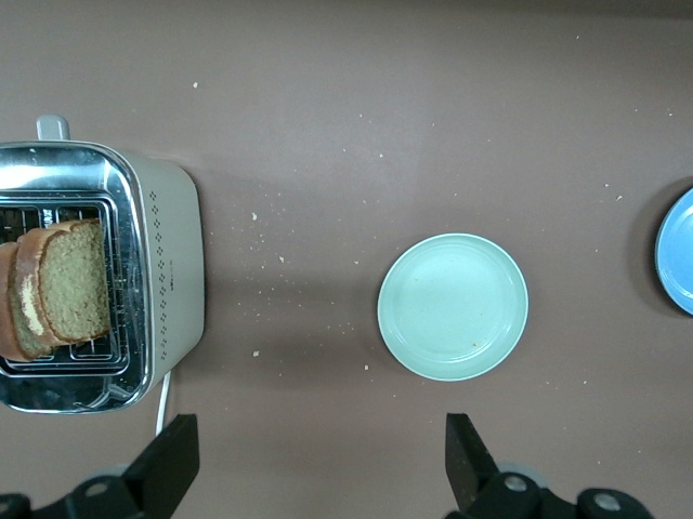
Would the bread slice seen at [61, 264] survive a crop that discards everything to the right of the gripper?
A) no B) yes
=> B
Which answer, right or left, is the mistaken side of the gripper where the toaster seen at [56, 178] sits in the camera view?
A) left B) right
=> B
